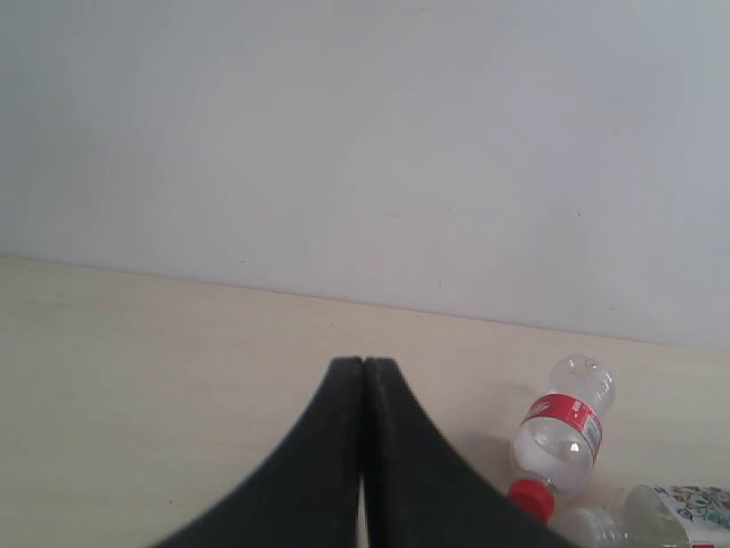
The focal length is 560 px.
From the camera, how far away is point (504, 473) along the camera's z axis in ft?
1.516

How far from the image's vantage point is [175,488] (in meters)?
0.389

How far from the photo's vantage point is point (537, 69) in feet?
1.939

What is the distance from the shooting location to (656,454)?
0.522 metres

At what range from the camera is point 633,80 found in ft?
1.975

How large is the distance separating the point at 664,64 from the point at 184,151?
1.700 ft

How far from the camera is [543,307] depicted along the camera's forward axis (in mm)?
728

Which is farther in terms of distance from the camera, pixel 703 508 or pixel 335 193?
pixel 335 193

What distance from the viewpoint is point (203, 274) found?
0.683 metres

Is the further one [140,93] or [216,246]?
[216,246]

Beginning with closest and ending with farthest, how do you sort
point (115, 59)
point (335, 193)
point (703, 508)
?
point (703, 508)
point (115, 59)
point (335, 193)

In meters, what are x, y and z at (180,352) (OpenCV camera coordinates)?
(-0.176, 0.100, 0.545)

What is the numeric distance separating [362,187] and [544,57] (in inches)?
9.24

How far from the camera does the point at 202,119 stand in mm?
596

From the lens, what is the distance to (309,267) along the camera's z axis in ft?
2.248

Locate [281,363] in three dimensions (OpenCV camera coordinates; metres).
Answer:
(-0.081, 0.114, 0.557)

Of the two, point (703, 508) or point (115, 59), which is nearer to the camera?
point (703, 508)

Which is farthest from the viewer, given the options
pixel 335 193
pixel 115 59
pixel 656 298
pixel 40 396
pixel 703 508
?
pixel 656 298

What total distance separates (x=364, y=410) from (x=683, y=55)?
64.2 cm

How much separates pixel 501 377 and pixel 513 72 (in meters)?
0.324

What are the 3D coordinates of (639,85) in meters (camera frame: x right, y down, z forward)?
(0.295, -0.174, 0.605)

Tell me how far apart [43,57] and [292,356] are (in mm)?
386

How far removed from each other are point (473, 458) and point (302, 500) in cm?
44.3
